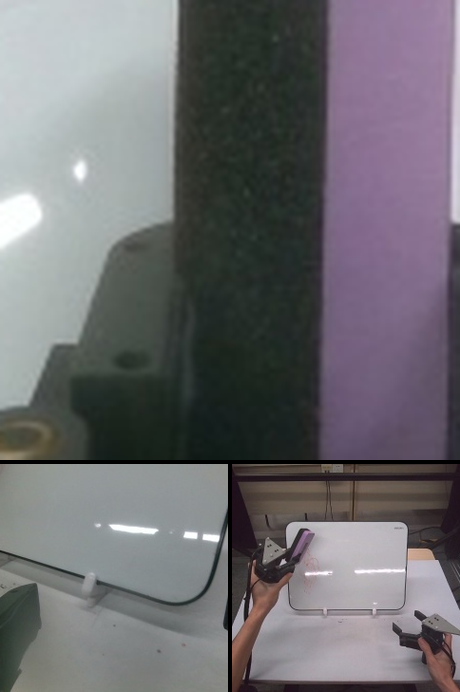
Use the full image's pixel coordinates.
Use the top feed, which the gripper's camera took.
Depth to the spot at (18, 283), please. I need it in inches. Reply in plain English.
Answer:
The depth of the spot at (18, 283) is 6.9 in.
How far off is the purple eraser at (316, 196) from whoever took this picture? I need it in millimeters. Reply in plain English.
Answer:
The distance from the camera to the purple eraser at (316, 196) is 86 mm.
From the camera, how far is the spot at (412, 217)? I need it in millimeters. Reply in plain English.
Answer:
Seen from the camera, the spot at (412, 217) lies at a depth of 86 mm.
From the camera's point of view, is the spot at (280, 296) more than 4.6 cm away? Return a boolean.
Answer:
true
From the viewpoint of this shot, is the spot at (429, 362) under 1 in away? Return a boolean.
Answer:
false
